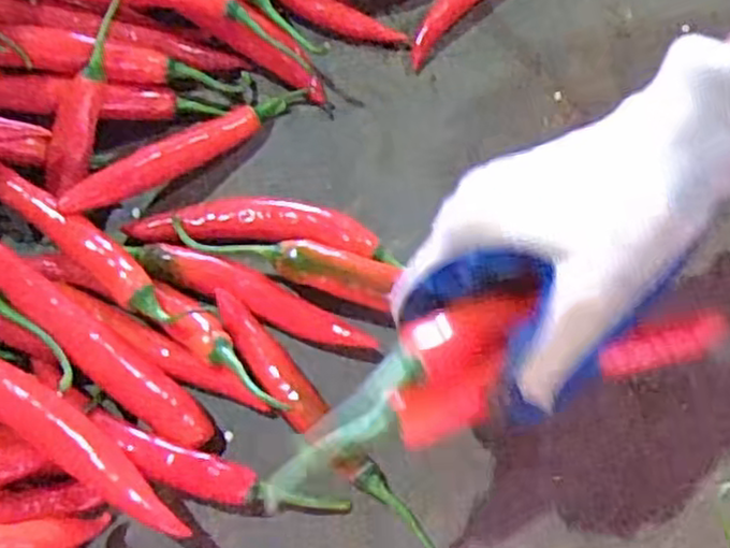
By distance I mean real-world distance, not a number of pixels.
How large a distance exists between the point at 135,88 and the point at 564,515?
0.291m

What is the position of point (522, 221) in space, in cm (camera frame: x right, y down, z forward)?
(5.4, -1.8, 26.3)

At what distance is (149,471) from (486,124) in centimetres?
24.1

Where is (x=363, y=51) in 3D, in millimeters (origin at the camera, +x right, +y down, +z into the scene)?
(-1, -120, 418)

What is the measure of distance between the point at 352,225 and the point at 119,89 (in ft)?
0.449

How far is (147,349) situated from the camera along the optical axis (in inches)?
14.06

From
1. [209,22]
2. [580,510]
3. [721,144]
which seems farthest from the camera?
[209,22]

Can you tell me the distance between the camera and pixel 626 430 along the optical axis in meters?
0.354

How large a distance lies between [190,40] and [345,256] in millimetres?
147

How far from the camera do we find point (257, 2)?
1.321 feet

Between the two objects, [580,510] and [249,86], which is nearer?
[580,510]

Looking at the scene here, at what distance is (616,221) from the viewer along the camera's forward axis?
0.248m

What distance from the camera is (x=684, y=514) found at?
0.345m

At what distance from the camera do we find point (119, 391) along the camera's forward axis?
345mm

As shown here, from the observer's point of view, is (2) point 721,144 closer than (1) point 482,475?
Yes

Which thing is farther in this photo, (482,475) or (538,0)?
(538,0)

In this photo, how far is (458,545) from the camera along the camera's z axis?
1.120ft

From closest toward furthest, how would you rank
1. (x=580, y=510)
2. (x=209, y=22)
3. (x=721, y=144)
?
(x=721, y=144), (x=580, y=510), (x=209, y=22)

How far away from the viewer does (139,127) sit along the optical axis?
40.0 centimetres

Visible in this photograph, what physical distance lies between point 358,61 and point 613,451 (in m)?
0.235

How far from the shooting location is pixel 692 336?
0.279m

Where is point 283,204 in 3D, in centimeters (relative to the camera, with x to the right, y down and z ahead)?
(-4.0, -3.4, 37.8)

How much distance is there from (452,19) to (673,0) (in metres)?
0.129
